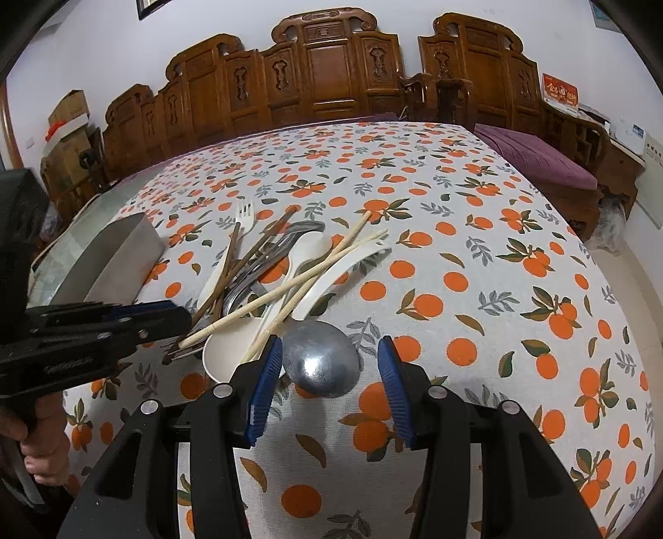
<question>Tell me: the spot at pixel (489,207) or the metal spoon near (320,362), which is nearer the camera?
1. the metal spoon near (320,362)
2. the spot at pixel (489,207)</question>
<answer>1. the metal spoon near (320,362)</answer>
<question>Camera-to-spot at pixel (356,377) range?
1. 113 centimetres
2. 57 centimetres
3. 28 centimetres
4. 14 centimetres</question>
<answer>4. 14 centimetres</answer>
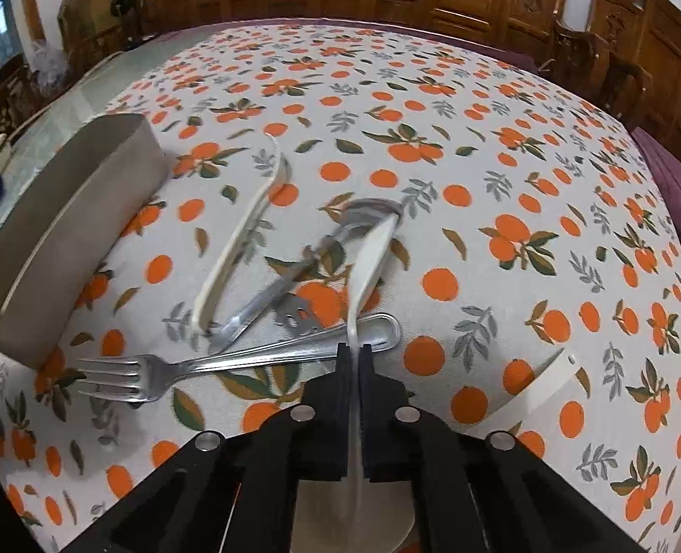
<question>Tell me: the small white dish near (355,528) or the spot at pixel (447,447), which is nearer the camera?
1. the spot at pixel (447,447)
2. the small white dish near (355,528)</question>
<answer>1. the spot at pixel (447,447)</answer>
<question>Camera-to-white utensil handle near (543,385) range?
1. 4 centimetres
2. 13 centimetres
3. 7 centimetres
4. 2 centimetres</question>
<answer>2. 13 centimetres</answer>
